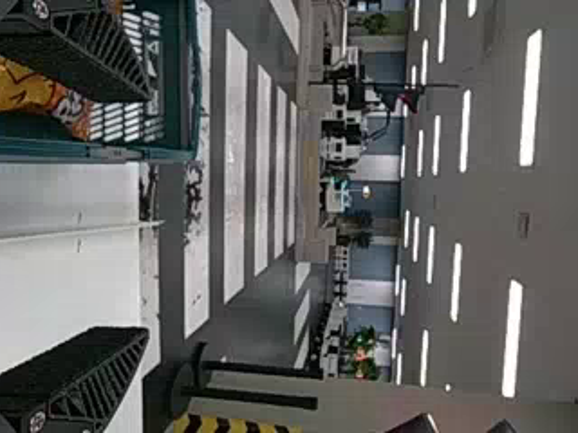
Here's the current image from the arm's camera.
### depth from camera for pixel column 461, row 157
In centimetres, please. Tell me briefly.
Looking through the camera, pixel column 461, row 157 is about 625.5 centimetres away.

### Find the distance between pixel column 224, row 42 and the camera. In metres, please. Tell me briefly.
Pixel column 224, row 42 is at a depth of 3.066 metres.

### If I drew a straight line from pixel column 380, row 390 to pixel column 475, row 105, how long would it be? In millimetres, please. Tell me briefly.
The real-world distance between pixel column 380, row 390 and pixel column 475, row 105 is approximately 4457 millimetres.

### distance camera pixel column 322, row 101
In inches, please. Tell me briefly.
Measured from the camera, pixel column 322, row 101 is 264.1 inches away.

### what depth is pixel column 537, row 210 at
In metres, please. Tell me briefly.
In camera coordinates, pixel column 537, row 210 has a depth of 3.515 metres.

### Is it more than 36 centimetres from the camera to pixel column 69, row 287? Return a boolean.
True

